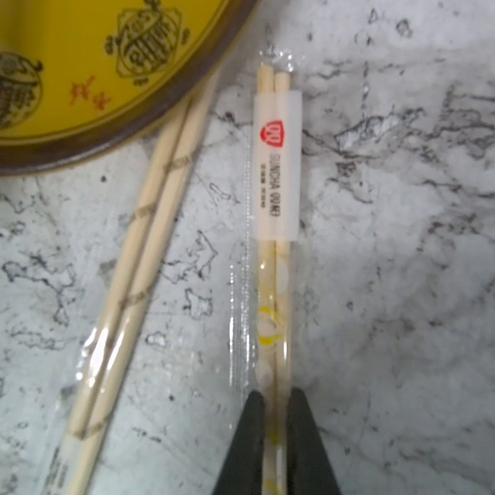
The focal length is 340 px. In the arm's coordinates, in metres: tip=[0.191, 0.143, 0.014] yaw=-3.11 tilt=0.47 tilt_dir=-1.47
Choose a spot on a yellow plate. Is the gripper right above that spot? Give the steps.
Yellow plate: pixel (104, 16)
Going straight down, the gripper lands at: (279, 403)
Error right in the picture ≈ -0.050 m
Error up in the picture ≈ 0.104 m
Picture right, in the arm's axes = (cos(yaw), sin(yaw)) = (cos(-3.11), sin(-3.11)) = (-1.000, -0.032)
Picture up, in the arm's axes = (-sin(yaw), cos(yaw)) = (0.032, -1.000)
Move = error right × picture right + error up × picture up = -0.050 × (-1.000, -0.032) + 0.104 × (0.032, -1.000) = (0.053, -0.102) m
Goal = tip + move = (0.191, 0.143) + (0.053, -0.102) = (0.244, 0.041) m
Distance to move = √(0.053² + (-0.102)²) = 0.115 m
Lined up (within 0.02 m)? 0.115 ≥ 0.02, so no
